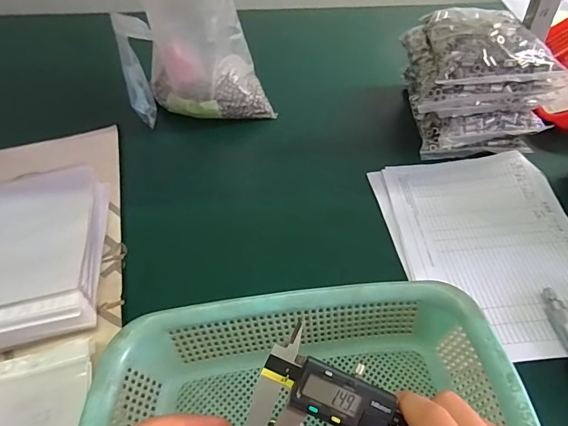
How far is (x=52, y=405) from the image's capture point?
1.165 ft

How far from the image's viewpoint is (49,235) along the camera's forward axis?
0.462m

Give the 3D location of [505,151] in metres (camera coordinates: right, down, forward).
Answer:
(0.309, -0.083, 0.545)

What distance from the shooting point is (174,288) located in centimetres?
50.5

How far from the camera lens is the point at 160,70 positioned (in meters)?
0.690

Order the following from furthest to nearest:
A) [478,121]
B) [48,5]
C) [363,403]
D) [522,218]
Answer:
[48,5]
[478,121]
[522,218]
[363,403]

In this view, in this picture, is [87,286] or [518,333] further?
[87,286]

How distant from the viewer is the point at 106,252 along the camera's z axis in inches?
19.42

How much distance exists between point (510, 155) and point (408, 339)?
32.8 centimetres

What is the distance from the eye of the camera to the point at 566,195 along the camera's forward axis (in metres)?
0.512

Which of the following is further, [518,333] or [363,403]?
[518,333]

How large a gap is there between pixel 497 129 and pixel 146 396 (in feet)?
1.719

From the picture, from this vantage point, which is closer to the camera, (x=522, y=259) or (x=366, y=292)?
(x=366, y=292)

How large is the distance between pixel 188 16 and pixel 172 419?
0.534 meters

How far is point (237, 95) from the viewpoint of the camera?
66.1 cm

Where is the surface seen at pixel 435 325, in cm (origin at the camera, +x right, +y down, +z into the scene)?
(13.2, 9.9, 33.4)

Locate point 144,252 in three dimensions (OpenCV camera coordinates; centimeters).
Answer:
(-16.6, 5.1, 51.3)

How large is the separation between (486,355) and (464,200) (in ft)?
0.907

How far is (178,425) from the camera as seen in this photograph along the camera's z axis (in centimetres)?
23.7

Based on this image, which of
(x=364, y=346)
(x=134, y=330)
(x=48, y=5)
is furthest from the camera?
(x=48, y=5)

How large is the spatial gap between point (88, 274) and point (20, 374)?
0.108 m

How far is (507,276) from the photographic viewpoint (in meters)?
0.429

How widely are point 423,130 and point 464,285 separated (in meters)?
0.260
